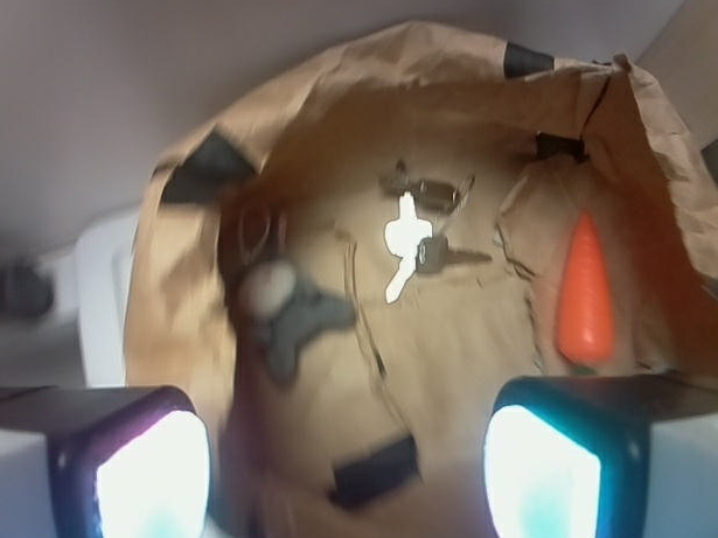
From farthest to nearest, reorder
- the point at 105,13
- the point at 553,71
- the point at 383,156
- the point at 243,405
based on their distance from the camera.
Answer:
the point at 383,156, the point at 243,405, the point at 553,71, the point at 105,13

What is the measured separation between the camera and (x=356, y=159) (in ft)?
0.800

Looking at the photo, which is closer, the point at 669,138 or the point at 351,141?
the point at 669,138

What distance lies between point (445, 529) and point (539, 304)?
142mm

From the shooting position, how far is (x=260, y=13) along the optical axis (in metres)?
0.156

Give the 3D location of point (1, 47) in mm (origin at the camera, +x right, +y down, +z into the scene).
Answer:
(-138, -87, 125)

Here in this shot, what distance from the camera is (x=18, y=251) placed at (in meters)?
0.233

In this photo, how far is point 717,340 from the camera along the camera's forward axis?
17.6 centimetres

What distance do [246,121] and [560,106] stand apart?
0.147m

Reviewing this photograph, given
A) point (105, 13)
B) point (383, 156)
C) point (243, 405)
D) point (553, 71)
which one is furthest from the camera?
point (383, 156)

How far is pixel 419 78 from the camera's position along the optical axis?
0.603ft

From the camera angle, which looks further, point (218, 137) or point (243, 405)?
point (243, 405)

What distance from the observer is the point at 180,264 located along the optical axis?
127 mm

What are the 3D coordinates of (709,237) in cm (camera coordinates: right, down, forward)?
(13.8, -1.3, 14.5)

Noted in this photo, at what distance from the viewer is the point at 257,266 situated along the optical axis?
0.206 m

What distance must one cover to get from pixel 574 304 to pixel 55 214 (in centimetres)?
31.8

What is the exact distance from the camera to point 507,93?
18.9 cm

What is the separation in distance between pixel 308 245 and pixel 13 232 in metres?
0.190

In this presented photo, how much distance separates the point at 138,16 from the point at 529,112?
0.185 m

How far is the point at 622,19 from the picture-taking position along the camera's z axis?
21.8 centimetres

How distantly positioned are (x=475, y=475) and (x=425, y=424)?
0.130 feet

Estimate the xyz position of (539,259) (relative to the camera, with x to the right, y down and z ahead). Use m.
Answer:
(0.115, -0.006, 0.248)

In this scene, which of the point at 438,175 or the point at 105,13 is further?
the point at 438,175
